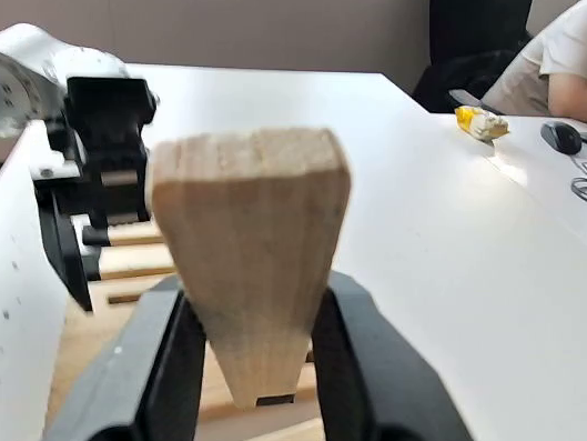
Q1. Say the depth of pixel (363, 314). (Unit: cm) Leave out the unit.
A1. 7.0

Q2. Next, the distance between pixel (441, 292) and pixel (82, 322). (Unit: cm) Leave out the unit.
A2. 34.7

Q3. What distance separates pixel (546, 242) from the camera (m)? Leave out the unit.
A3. 0.466

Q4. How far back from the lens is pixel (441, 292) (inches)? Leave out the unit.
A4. 14.6

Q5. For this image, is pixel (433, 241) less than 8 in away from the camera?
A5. No.

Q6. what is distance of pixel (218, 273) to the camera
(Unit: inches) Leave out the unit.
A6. 2.6

